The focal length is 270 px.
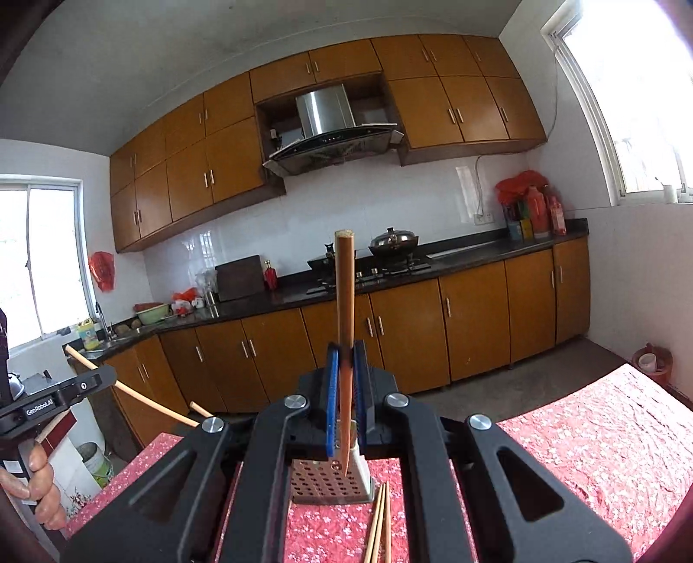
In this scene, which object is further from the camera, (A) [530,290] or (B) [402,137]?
(B) [402,137]

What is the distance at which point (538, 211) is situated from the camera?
1.401 meters

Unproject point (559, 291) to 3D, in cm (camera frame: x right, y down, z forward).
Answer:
(133.8, 6.5, 128.5)

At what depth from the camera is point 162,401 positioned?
1404 mm

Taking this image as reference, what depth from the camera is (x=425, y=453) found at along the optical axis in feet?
0.178

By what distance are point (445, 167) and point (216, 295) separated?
2066mm

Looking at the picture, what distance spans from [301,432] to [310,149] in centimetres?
160.9

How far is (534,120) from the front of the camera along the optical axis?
1.312 m

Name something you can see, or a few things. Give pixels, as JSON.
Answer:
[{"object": "table", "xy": [585, 433]}]

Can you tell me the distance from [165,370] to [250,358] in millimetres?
755

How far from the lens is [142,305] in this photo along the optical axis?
6.015ft

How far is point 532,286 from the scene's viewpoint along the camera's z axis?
1.305 meters

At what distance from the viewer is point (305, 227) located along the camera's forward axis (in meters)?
1.934

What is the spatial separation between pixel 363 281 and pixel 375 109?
1.368 m

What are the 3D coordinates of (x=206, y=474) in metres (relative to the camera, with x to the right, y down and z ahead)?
(-0.034, 0.047, 0.046)

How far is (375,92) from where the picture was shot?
1649mm

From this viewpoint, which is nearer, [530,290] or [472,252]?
[530,290]

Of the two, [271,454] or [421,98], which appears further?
[421,98]
